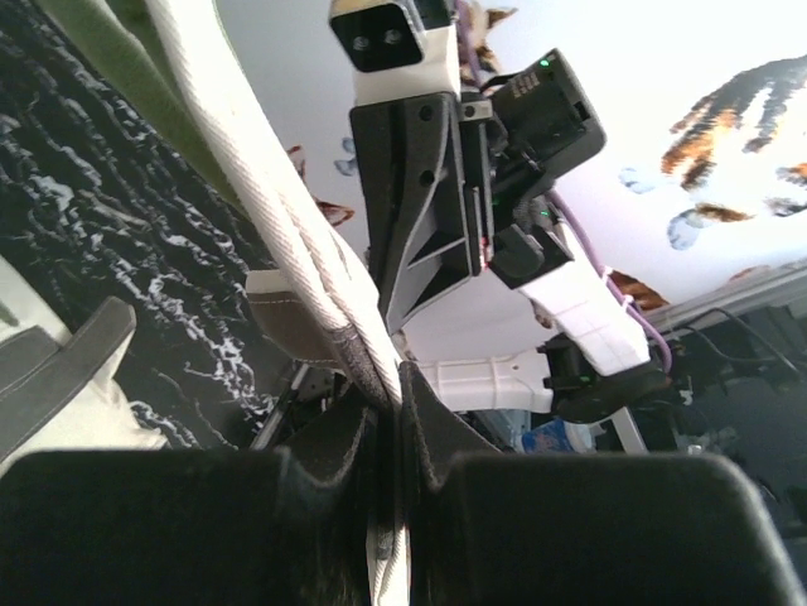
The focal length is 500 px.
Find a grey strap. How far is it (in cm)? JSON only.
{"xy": [34, 400], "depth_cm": 41.0}
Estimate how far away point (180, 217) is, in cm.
64.5
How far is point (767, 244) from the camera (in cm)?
69.0
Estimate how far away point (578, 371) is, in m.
0.531
